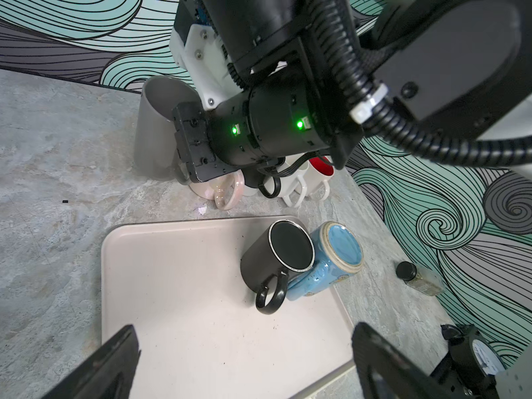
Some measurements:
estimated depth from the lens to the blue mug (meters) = 0.326
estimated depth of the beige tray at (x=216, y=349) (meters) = 0.299
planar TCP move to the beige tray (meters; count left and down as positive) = 0.037, 0.210
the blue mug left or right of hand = right
